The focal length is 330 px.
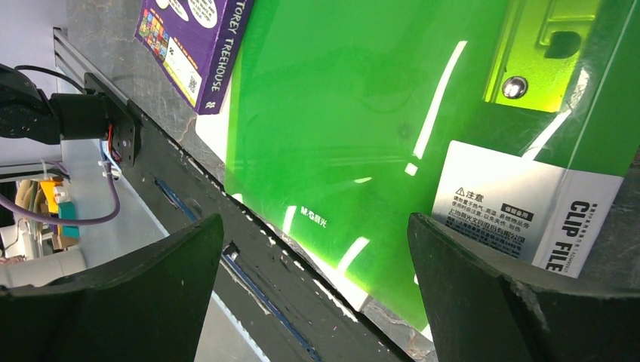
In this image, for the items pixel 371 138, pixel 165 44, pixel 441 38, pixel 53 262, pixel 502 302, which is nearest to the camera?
pixel 502 302

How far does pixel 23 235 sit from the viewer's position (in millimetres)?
1105

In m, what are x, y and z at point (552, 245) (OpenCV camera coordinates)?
(0.083, 0.023, 0.115)

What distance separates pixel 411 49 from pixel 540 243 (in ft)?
0.317

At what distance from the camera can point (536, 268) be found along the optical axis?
0.084m

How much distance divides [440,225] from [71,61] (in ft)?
2.327

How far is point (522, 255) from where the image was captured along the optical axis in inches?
4.68

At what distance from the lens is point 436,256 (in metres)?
0.113

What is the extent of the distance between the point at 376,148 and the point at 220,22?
0.498 ft

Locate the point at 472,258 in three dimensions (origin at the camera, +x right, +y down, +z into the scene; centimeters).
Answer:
(4.3, 2.1, 9.0)

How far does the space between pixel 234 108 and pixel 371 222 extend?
158 millimetres

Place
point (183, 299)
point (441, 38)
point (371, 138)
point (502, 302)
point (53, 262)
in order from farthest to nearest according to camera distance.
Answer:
point (53, 262) > point (371, 138) > point (441, 38) > point (183, 299) > point (502, 302)

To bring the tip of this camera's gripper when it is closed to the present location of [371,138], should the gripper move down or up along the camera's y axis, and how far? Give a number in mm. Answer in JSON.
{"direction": "up", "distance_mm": 40}

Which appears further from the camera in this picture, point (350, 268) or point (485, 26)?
point (350, 268)

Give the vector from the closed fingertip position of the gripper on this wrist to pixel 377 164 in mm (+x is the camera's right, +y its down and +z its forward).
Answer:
(32, -26, 20)

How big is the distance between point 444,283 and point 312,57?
152mm

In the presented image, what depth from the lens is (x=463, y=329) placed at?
0.305 ft

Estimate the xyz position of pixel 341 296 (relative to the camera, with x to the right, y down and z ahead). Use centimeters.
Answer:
(1.7, 8.2, 23.3)

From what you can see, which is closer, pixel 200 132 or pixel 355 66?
pixel 355 66

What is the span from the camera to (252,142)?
0.256 meters

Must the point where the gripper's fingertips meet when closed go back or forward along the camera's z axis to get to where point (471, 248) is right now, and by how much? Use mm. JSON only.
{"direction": "back", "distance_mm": 51}

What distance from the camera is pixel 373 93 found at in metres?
0.168

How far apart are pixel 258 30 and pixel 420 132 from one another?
0.151 meters

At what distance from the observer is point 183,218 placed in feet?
1.219

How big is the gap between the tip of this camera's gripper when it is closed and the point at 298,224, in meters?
0.077

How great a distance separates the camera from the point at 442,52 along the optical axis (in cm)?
13.8

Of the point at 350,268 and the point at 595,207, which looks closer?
the point at 595,207
